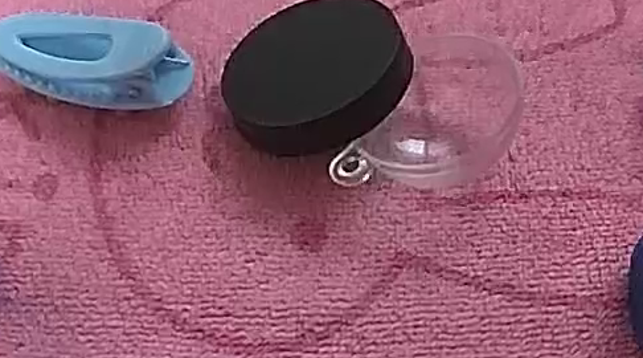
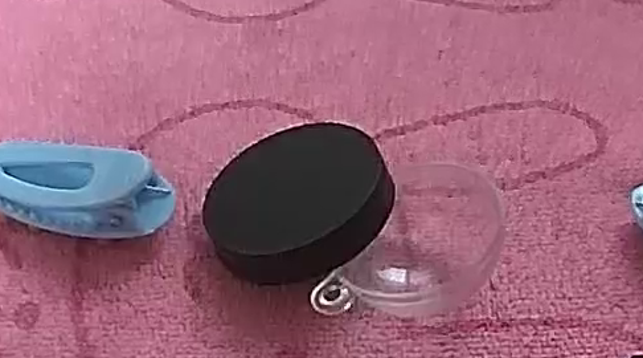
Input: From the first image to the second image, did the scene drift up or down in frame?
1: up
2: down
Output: 2: down
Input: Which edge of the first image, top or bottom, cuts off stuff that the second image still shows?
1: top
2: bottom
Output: 1: top
